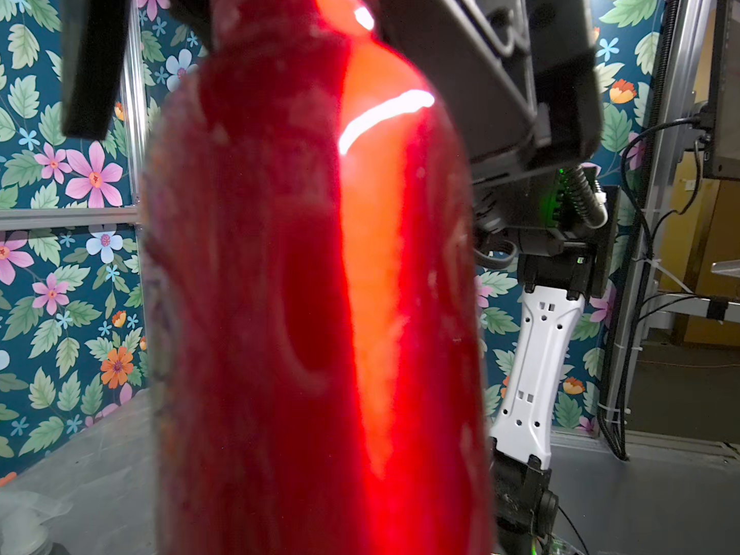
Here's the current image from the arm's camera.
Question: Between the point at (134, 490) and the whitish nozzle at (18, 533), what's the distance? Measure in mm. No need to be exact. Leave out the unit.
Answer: 294

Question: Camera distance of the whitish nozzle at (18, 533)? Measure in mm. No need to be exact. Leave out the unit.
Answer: 253

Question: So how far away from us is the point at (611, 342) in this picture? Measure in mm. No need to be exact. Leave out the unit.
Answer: 710

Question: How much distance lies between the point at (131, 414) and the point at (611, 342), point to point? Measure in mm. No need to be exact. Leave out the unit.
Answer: 1009

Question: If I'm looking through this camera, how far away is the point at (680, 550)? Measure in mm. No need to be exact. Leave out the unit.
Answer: 517

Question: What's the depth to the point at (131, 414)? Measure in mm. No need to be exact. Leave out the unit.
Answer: 703

